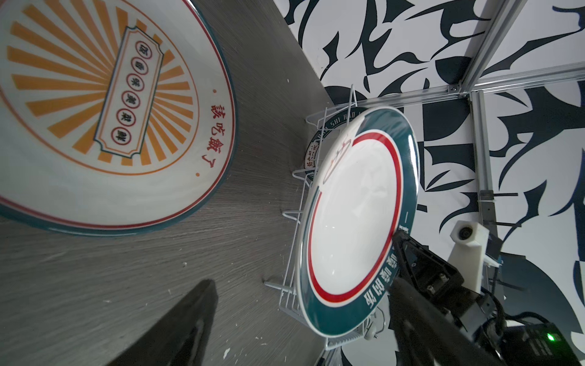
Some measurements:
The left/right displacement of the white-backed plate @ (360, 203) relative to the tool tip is 6.5 cm right.
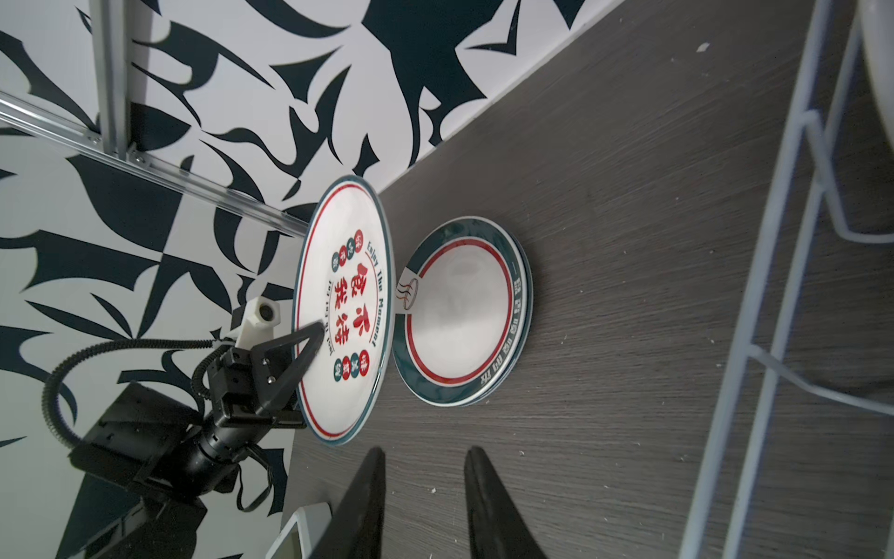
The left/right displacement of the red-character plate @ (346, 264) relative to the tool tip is 7.0 cm left.
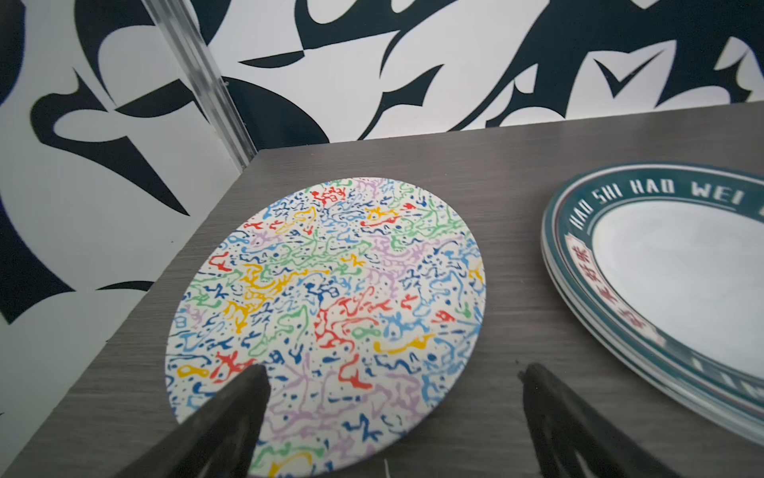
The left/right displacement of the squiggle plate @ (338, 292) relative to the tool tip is 4.2 cm left.
